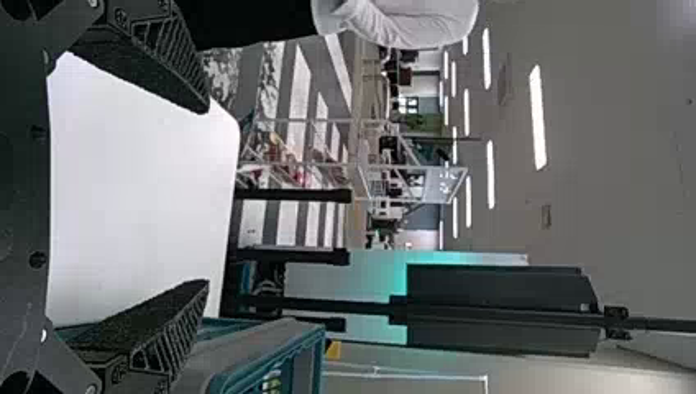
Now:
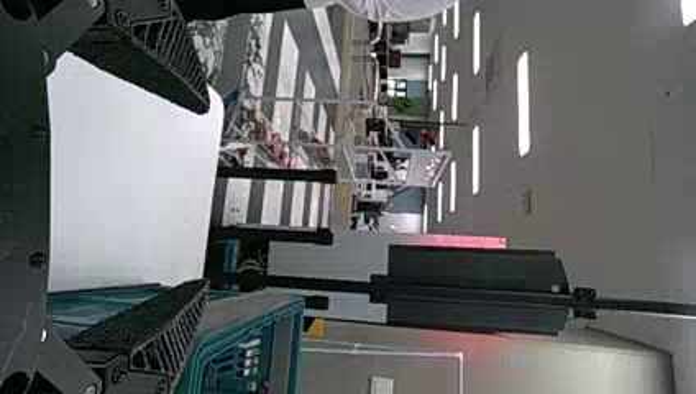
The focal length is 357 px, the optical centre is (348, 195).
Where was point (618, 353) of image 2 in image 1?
[652, 375]
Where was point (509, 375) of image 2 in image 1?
out of view
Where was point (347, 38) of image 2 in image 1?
[358, 59]
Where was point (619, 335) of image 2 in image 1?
[655, 356]
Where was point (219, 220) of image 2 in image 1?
[235, 242]
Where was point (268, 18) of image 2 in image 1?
[281, 44]
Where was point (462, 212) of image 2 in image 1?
[478, 227]
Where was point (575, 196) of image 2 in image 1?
[597, 209]
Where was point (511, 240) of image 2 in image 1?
[532, 256]
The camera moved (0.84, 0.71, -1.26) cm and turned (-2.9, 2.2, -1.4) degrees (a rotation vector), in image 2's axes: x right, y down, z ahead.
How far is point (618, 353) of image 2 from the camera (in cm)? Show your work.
Same point in image 1: (652, 375)
Lens distortion: small
Corrected for the turn = (652, 375) rotated by (2.9, -2.2, 1.4) degrees = (618, 355)
Disparity in y = 355 - 353 = 2 px, too small to triangulate
Depth ≈ 194.0 cm
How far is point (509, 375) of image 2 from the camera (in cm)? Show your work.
Same point in image 1: out of view, so can't triangulate
Depth ≈ 198.3 cm
